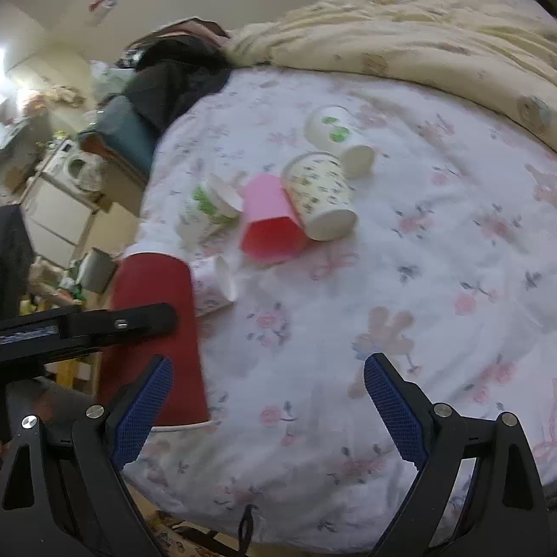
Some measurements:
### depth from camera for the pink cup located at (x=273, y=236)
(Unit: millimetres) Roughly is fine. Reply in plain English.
The distance between the lens and the pink cup located at (x=273, y=236) is 254 mm.

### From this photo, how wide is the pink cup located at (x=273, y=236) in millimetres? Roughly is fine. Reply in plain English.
The width across the pink cup located at (x=273, y=236) works out to 53 mm.

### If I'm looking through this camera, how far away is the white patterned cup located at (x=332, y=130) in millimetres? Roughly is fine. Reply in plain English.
In this image, the depth of the white patterned cup located at (x=332, y=130) is roughly 258 mm.

